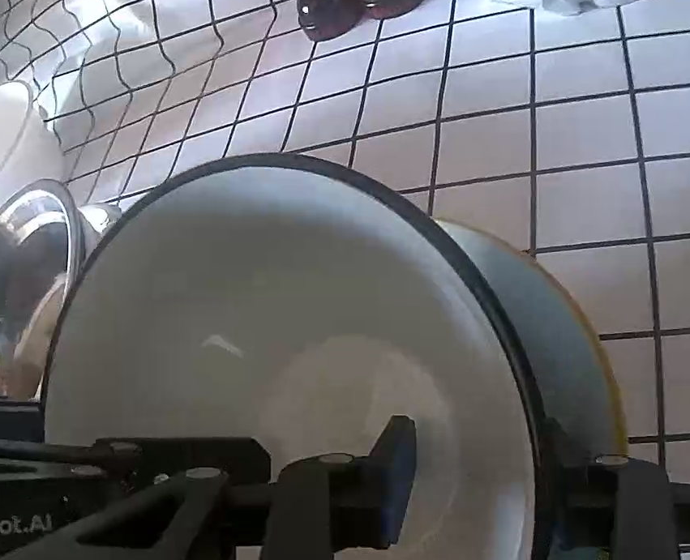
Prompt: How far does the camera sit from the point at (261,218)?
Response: about 14 centimetres

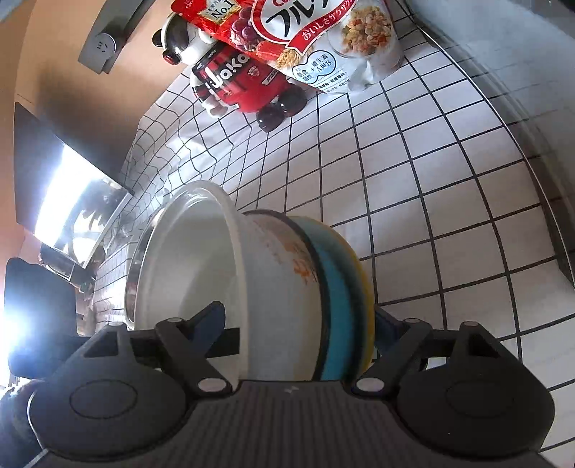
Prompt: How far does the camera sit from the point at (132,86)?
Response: about 41 centimetres

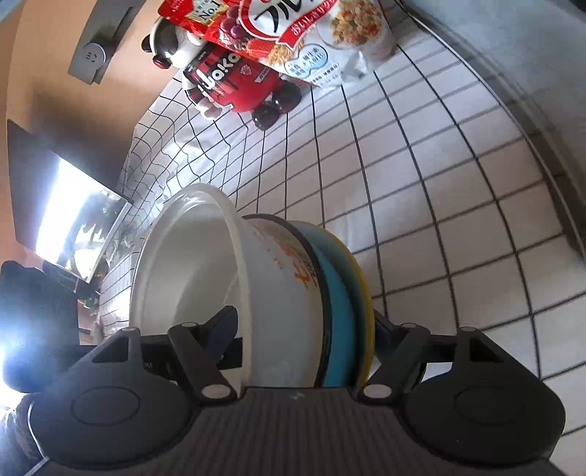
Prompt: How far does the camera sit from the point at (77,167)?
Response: about 44 centimetres

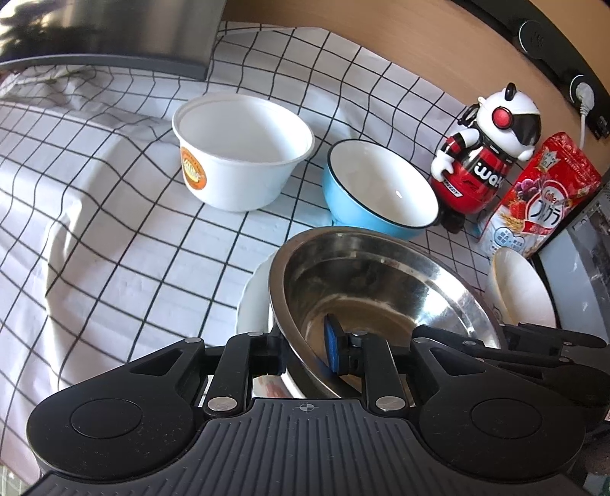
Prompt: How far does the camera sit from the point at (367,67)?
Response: about 34 centimetres

